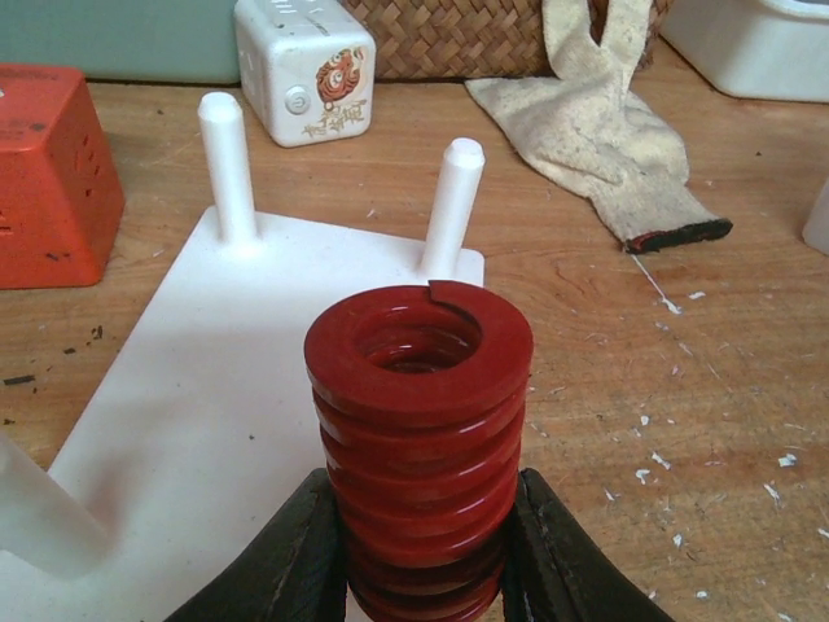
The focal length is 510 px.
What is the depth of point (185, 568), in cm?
13.9
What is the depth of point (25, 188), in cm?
16.0
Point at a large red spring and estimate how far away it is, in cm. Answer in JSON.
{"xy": [435, 556], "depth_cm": 7.4}
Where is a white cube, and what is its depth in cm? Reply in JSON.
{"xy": [306, 55], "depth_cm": 23.8}
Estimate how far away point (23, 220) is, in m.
0.168
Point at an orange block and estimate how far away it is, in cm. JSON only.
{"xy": [61, 195], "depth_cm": 16.7}
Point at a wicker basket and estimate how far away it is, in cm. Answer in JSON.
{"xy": [428, 38], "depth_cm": 31.2}
